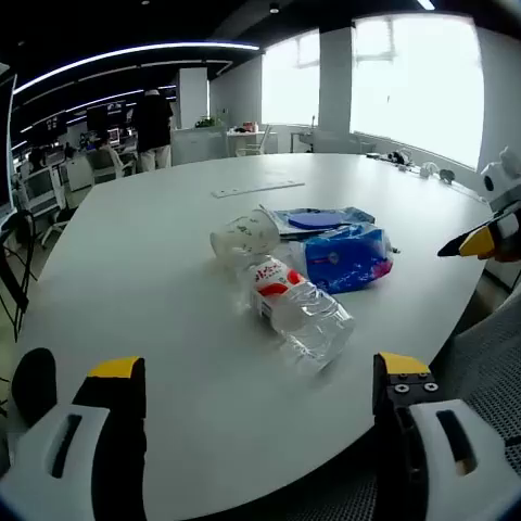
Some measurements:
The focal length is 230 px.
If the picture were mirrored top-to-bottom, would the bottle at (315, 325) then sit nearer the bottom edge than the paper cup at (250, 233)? no
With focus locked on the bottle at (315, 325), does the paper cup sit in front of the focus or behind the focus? behind the focus
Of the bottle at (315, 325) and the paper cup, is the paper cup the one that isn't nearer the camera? yes
